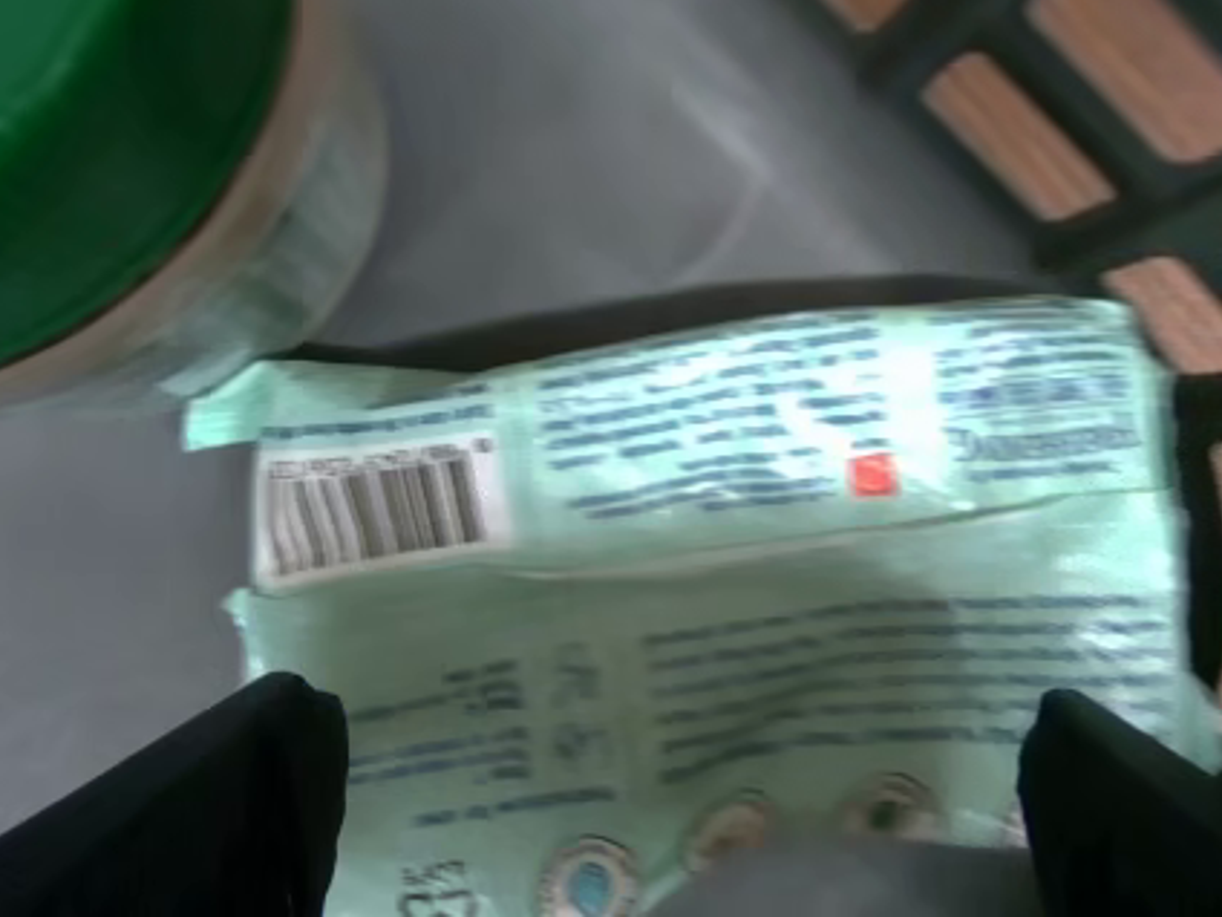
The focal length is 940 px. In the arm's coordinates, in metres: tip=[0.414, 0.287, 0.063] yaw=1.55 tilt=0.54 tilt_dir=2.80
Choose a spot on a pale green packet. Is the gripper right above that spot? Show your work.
Pale green packet: pixel (701, 503)
Going straight down, the gripper lands at: (643, 691)
Error right in the image: about 0.007 m
Error up in the image: about 0.022 m
Image right, in the arm's axes = (cos(yaw), sin(yaw)) = (cos(1.55), sin(1.55)) = (0.021, 1.000)
Image up, in the arm's axes = (-sin(yaw), cos(yaw)) = (-1.000, 0.021)
Move = error right * image right + error up * image up = 0.007 * (0.021, 1.000) + 0.022 * (-1.000, 0.021) = (-0.022, 0.007) m
Goal = tip + move = (0.414, 0.287) + (-0.022, 0.007) = (0.392, 0.294) m
Distance to move = sqrt((-0.022)^2 + 0.007^2) = 0.023 m
Lined up (within 0.02 m)? 0.023 >= 0.02, so no
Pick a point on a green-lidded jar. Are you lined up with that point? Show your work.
Green-lidded jar: pixel (10, 113)
Going straight down, the gripper lands at: (643, 691)
Error right in the image: about -0.043 m
Error up in the image: about 0.046 m
Image right, in the arm's axes = (cos(yaw), sin(yaw)) = (cos(1.55), sin(1.55)) = (0.021, 1.000)
Image up, in the arm's axes = (-sin(yaw), cos(yaw)) = (-1.000, 0.021)
Move = error right * image right + error up * image up = -0.043 * (0.021, 1.000) + 0.046 * (-1.000, 0.021) = (-0.047, -0.042) m
Goal = tip + move = (0.414, 0.287) + (-0.047, -0.042) = (0.367, 0.245) m
Distance to move = sqrt((-0.047)^2 + (-0.042)^2) = 0.063 m
Lined up (within 0.02 m)? 0.063 >= 0.02, so no
